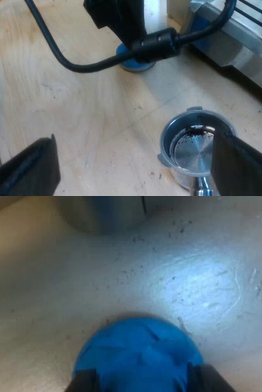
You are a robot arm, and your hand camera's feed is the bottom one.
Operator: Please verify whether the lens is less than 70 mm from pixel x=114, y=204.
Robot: No.
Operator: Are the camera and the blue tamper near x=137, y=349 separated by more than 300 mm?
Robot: No.
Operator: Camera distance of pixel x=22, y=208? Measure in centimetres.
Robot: 13.6 cm.
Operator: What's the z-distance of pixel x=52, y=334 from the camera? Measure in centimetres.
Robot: 14.2 cm.
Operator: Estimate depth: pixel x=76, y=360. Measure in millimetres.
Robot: 132 mm.
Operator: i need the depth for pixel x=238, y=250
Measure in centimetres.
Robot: 14.4 cm.
